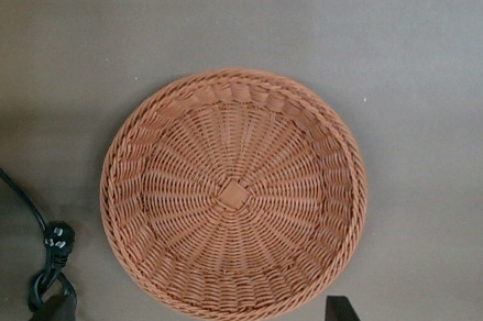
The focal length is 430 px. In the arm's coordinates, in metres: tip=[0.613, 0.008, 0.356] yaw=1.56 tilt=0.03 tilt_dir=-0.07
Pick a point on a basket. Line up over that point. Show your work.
Basket: pixel (232, 195)
Going straight down, the gripper lands at: (223, 152)
Offset right in the picture ≈ 0.010 m
Offset up in the picture ≈ -0.052 m
Picture right, in the arm's axes = (cos(yaw), sin(yaw)) = (cos(1.56), sin(1.56)) = (0.011, 1.000)
Picture up, in the arm's axes = (-sin(yaw), cos(yaw)) = (-1.000, 0.011)
Move = offset right × picture right + offset up × picture up = 0.010 × (0.011, 1.000) + (-0.052) × (-1.000, 0.011) = (0.052, 0.009) m
Target = tip + move = (0.613, 0.008) + (0.052, 0.009) = (0.665, 0.017) m
Distance to move = √(0.052² + 0.009²) = 0.053 m
Lined up to begin with (within 0.02 m)? 0.053 ≥ 0.02, so no
